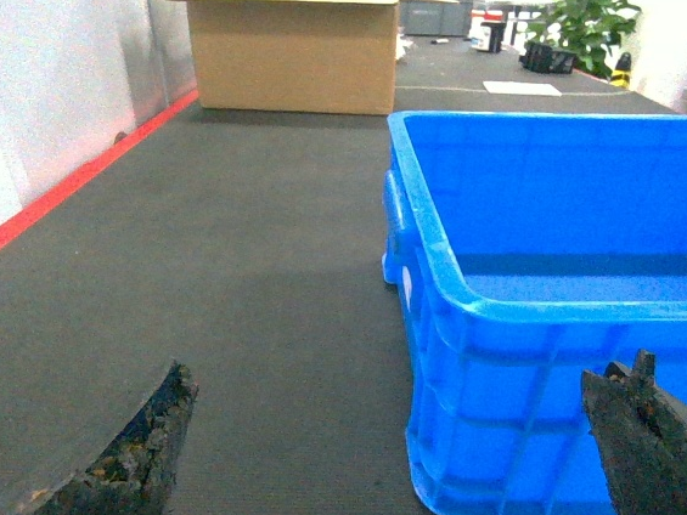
> how far is it the surface at (167,3) to the dark mat floor seen at (246,284)
(in cm)
In the real scene, the surface at (167,3) and the dark mat floor seen at (246,284) are separated by 95.5 centimeters, point to point.
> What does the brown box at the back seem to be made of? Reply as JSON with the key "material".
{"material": "cardboard"}
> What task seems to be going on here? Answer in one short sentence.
It isn't clear, but the gripper may be about to handle the blue bin or put something in it.
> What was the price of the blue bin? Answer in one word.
Unknown
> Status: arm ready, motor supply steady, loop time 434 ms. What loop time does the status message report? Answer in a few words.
434 ms
